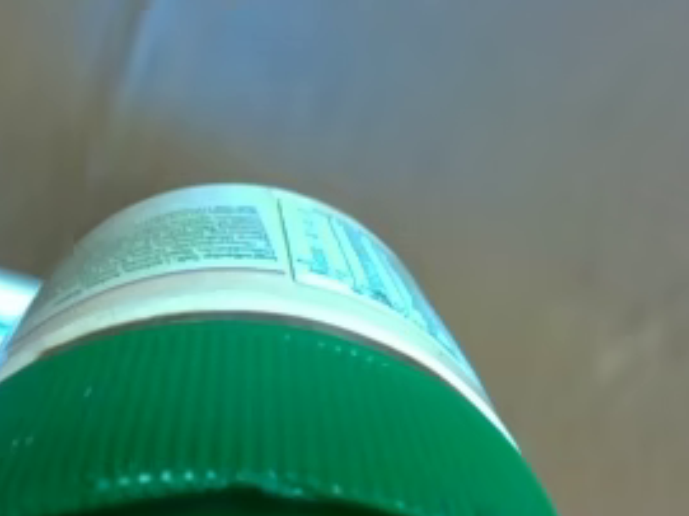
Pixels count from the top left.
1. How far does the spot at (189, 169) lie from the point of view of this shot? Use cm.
I'd say 21.1 cm.
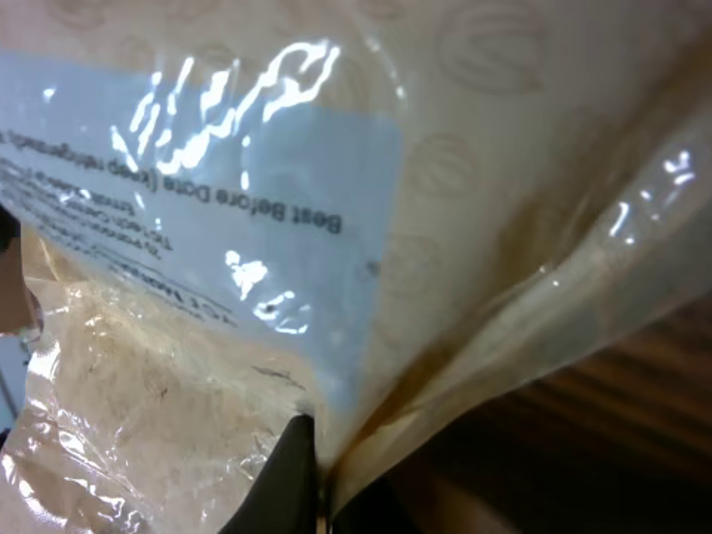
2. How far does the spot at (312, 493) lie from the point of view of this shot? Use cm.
I'd say 7.1 cm.
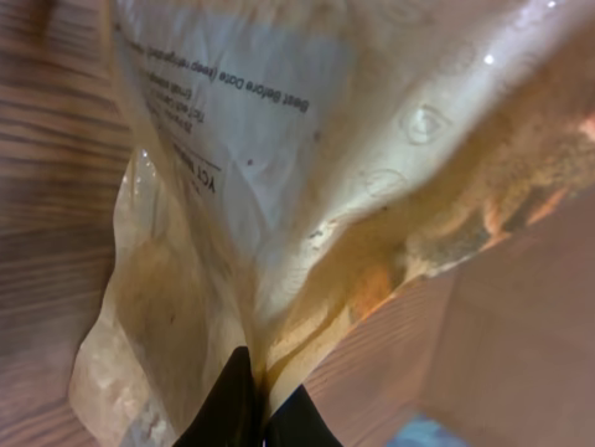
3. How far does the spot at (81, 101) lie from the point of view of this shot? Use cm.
I'd say 16.3 cm.
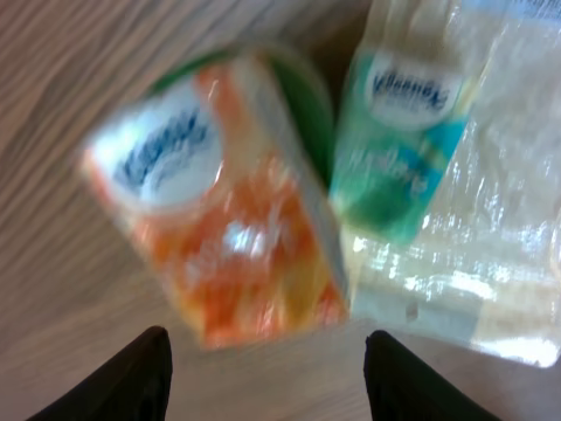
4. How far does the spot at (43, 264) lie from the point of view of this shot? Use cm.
I'd say 25.9 cm.
